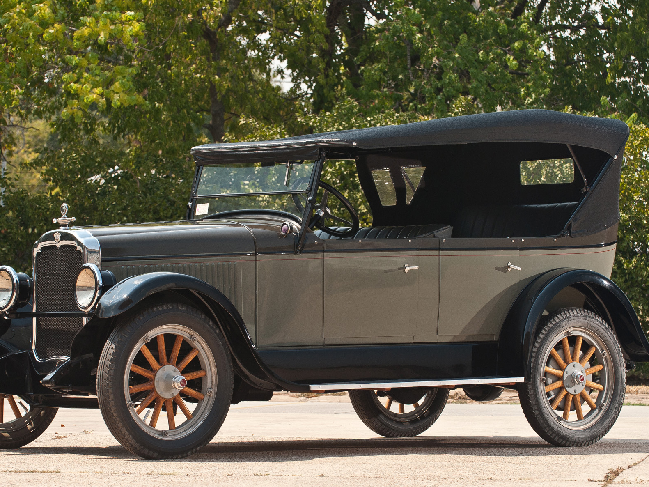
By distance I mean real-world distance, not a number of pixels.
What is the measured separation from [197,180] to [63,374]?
3469 millimetres

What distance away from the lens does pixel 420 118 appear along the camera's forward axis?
105 ft

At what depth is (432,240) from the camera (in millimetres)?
13029

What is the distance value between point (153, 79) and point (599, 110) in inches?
318

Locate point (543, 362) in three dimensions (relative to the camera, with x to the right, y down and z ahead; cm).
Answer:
(147, 80, 1307)

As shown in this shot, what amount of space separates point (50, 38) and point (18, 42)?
0.47m

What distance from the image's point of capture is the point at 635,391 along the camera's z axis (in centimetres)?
2228

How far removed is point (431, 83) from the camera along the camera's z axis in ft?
114

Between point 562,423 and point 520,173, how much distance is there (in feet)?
10.0

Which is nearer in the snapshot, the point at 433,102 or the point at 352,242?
the point at 352,242

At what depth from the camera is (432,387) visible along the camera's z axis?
13.8 metres

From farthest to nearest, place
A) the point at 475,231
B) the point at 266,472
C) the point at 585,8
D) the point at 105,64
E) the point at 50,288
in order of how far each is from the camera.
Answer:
the point at 585,8 → the point at 105,64 → the point at 475,231 → the point at 50,288 → the point at 266,472

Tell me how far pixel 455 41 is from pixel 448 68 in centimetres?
206

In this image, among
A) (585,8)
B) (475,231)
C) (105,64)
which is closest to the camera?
(475,231)

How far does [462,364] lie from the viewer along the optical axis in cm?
1328

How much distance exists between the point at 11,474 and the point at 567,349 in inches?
187

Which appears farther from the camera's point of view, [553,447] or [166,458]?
[553,447]

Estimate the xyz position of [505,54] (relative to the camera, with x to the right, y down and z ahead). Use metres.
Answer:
(3.31, -3.47, 35.68)

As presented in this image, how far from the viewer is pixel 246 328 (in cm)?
1182

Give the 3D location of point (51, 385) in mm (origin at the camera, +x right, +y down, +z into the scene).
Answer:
(-1562, 813, 11133)

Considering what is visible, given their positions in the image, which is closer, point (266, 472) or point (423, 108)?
point (266, 472)

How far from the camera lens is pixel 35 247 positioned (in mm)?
12239

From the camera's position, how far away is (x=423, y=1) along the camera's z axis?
3556 cm
